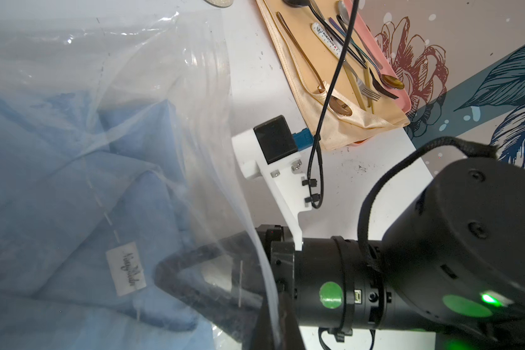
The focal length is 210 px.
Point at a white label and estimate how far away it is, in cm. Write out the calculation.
Location: (122, 256)
Edges: (119, 247), (133, 291)
Size in the image = sqrt((133 - 119)^2 + (291 - 247)^2) = 46 px
Actual size: about 3.2 cm
Distance = focal length * actual size / size in the image = 210 * 3.2 / 46 = 14.6 cm
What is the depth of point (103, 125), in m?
0.176
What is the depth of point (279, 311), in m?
0.081
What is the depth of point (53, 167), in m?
0.151
